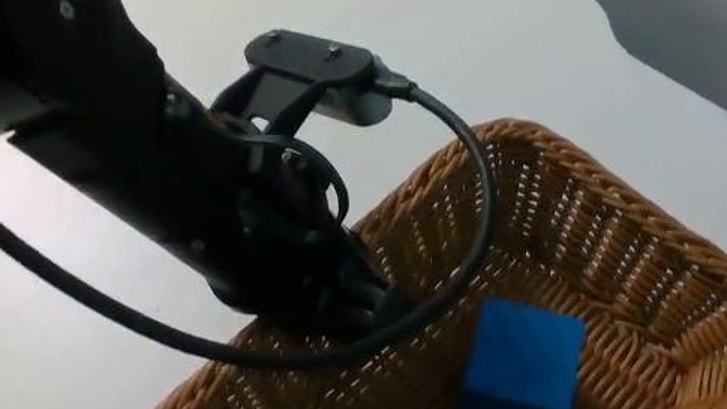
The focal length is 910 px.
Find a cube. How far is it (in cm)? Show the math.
Location: (520, 369)
Opposite edges: (468, 362), (576, 386)
Size in the image = sqrt((576 - 468)^2 + (386 - 362)^2) = 111 px
Real size: about 5.0 cm
Depth = focal length * real size / size in the image = 910 * 5.0 / 111 = 41.0 cm
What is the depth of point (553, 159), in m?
0.489
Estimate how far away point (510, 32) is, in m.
0.635
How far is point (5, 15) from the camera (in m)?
0.253
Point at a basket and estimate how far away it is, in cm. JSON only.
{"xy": [712, 354], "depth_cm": 46.4}
